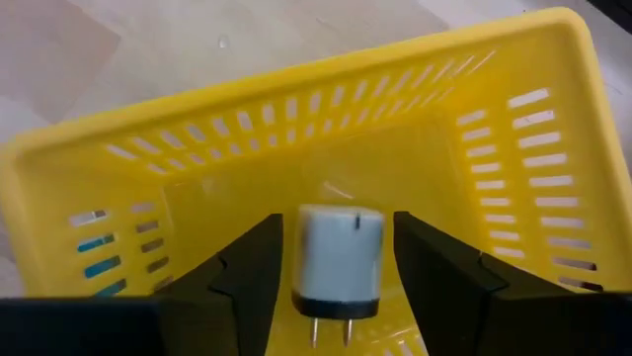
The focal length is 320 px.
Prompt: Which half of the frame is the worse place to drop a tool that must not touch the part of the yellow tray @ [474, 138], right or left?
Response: right

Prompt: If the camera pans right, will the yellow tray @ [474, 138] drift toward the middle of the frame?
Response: yes

